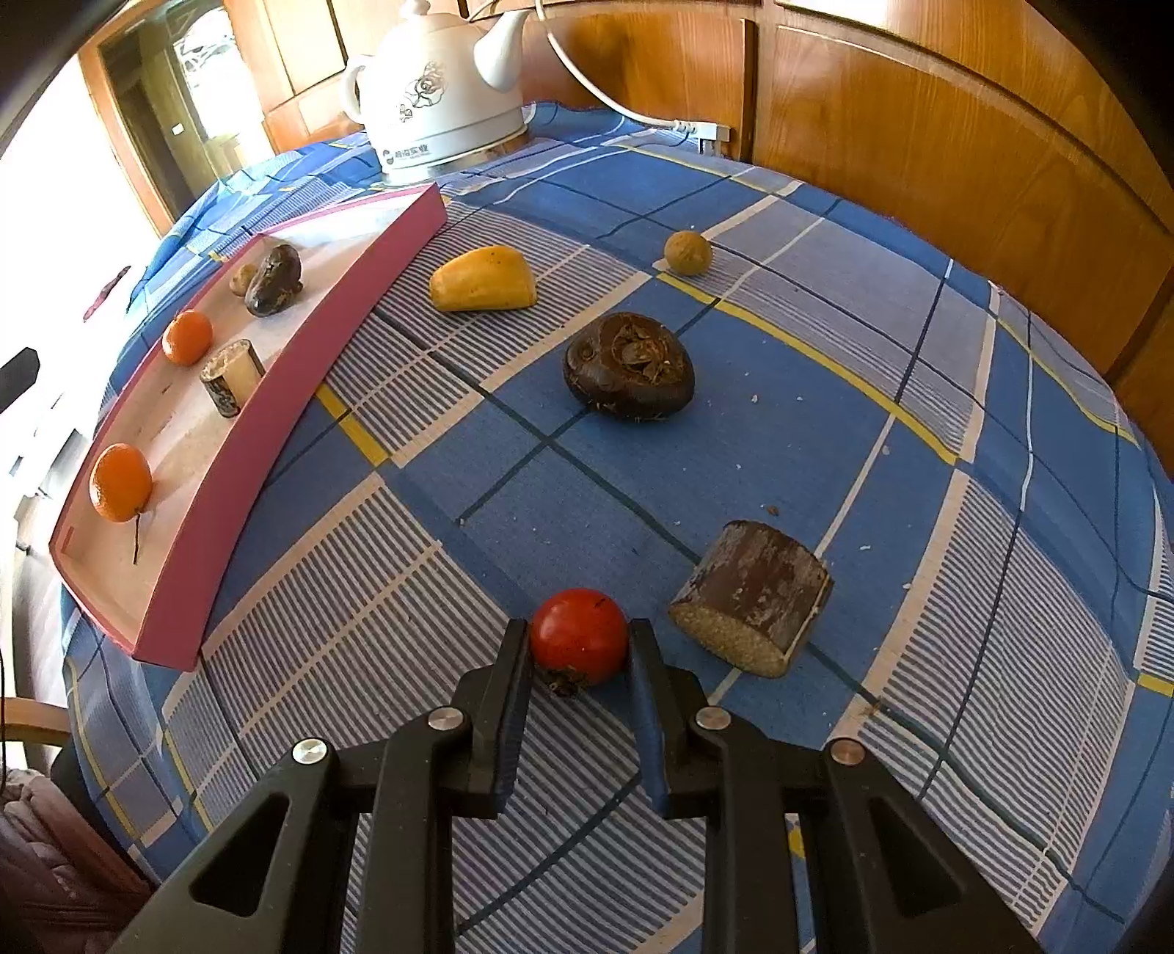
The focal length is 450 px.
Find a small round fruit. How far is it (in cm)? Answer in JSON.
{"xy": [688, 251], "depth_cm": 18.5}
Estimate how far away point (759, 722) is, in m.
0.109
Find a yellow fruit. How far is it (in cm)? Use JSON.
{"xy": [483, 287], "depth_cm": 17.4}
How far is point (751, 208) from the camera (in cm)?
23.1
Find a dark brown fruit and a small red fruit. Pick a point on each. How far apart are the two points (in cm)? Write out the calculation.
Dark brown fruit: at (630, 374), depth ≈ 14.3 cm
Small red fruit: at (579, 641), depth ≈ 10.6 cm
Offset across the image ≈ 7.8 cm
Depth offset = 14.3 − 10.6 = 3.7 cm
Straight-line distance = √(offset across the image² + depth offset²) = √(7.8² + 3.7²) = 8.6 cm
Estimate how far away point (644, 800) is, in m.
0.101
